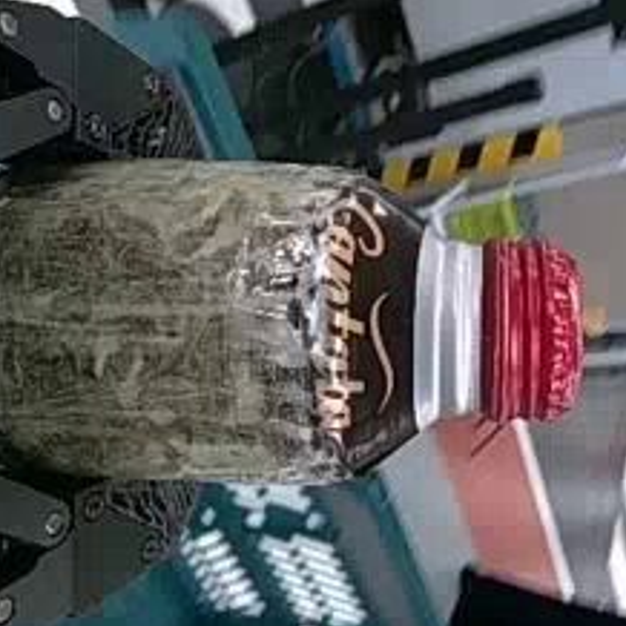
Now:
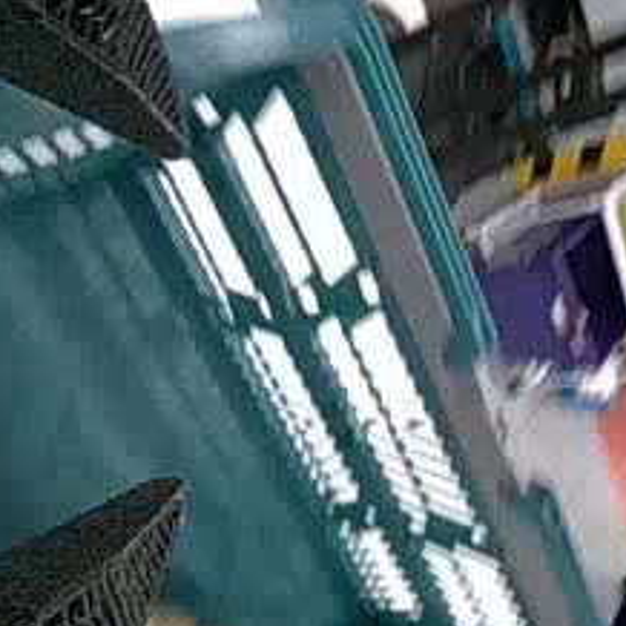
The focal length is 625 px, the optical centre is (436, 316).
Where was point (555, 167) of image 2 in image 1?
[386, 178]
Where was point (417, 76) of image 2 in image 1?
[246, 83]
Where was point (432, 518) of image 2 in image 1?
[268, 508]
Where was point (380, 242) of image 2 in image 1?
hidden
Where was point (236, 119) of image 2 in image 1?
hidden
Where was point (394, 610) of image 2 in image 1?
[234, 607]
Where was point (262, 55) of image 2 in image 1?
hidden
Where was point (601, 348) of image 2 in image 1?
hidden
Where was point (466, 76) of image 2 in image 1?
[295, 85]
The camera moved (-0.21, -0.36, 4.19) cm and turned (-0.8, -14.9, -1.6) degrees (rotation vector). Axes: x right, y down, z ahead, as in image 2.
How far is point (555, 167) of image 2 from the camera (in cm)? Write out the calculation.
Same point in image 1: (386, 178)
Lens distortion: small
Without the rotation = (386, 178) rotated by (0.8, 14.9, 1.6) degrees = (554, 168)
Parallax in x = 554 - 555 = -1 px, too small to triangulate
Depth ≈ 218.9 cm
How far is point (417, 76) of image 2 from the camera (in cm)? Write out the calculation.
Same point in image 1: (246, 83)
Lens distortion: small
Without the rotation = (246, 83) rotated by (0.8, 14.9, 1.6) degrees = (420, 80)
Parallax in y = 80 - 76 = 4 px, too small to triangulate
Depth ≈ 193.7 cm
